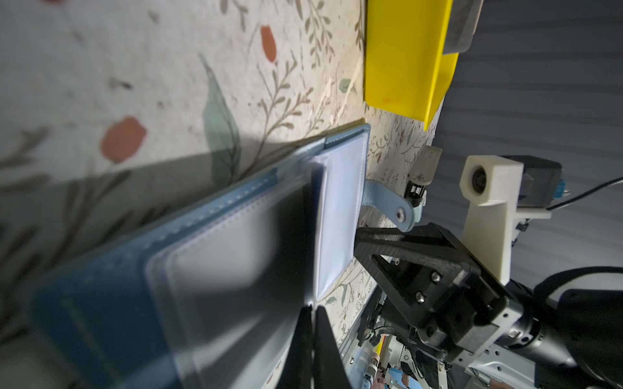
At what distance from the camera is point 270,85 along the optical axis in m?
0.075

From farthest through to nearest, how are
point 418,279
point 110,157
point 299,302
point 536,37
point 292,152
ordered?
1. point 536,37
2. point 418,279
3. point 299,302
4. point 292,152
5. point 110,157

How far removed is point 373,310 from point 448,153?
1.477ft

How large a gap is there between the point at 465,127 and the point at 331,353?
2.191 feet

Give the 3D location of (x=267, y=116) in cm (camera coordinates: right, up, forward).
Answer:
(-1.5, 2.6, 7.7)

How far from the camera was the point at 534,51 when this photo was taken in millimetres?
476

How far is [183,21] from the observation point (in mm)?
49

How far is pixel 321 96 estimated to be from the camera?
10.2cm

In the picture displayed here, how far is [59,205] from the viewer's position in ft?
0.133

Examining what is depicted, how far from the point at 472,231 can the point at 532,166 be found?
0.065 metres

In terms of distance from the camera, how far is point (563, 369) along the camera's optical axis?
0.568 ft

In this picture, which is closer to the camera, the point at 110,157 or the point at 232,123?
the point at 110,157

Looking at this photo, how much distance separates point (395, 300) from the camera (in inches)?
6.82

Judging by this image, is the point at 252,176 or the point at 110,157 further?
the point at 252,176

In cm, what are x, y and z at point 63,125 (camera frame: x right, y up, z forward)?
(-4.4, 1.1, 3.8)

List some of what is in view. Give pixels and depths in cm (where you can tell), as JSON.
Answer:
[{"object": "blurred dark credit card", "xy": [289, 243]}, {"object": "strap", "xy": [391, 208], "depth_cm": 15.9}, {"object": "card holder", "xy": [101, 302]}]

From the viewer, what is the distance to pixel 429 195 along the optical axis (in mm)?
642

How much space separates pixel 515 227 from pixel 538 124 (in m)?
0.520
